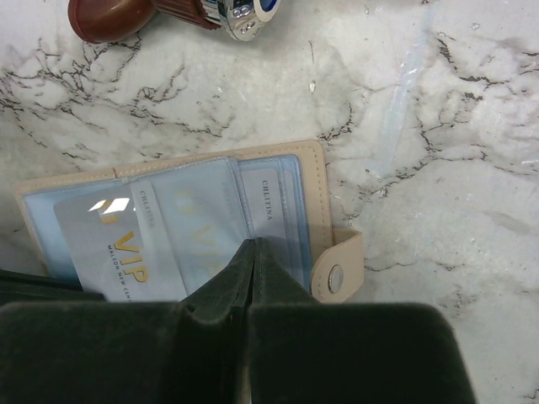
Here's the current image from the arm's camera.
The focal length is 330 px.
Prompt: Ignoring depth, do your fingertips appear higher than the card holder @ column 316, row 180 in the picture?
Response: no

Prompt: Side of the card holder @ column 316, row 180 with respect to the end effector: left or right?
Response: right

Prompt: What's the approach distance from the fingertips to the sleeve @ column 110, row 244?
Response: 11 mm

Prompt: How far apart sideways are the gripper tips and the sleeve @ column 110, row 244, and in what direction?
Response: left 75 mm

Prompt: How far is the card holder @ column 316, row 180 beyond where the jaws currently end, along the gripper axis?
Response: 22 mm

